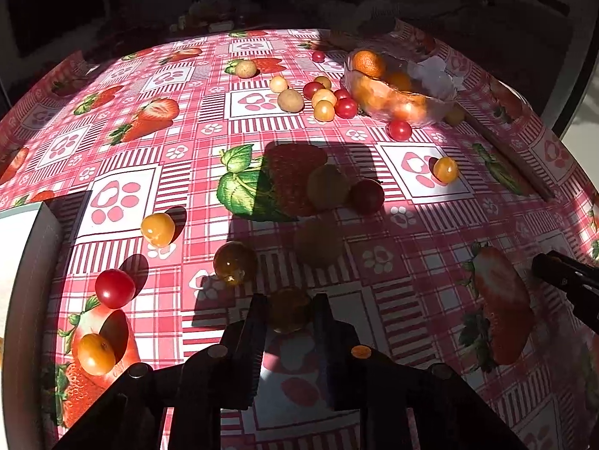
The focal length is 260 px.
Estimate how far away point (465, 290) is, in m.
0.134
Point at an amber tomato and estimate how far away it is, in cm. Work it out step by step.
Location: (288, 310)
Opposite edges: (289, 286), (291, 332)
Size in the image = √((291 − 289)² + (332 − 286)²) = 46 px
Actual size ≈ 2.1 cm
Depth = focal length × actual size / size in the image = 260 × 2.1 / 46 = 11.9 cm
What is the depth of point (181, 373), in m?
0.072
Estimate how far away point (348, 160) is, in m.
0.195
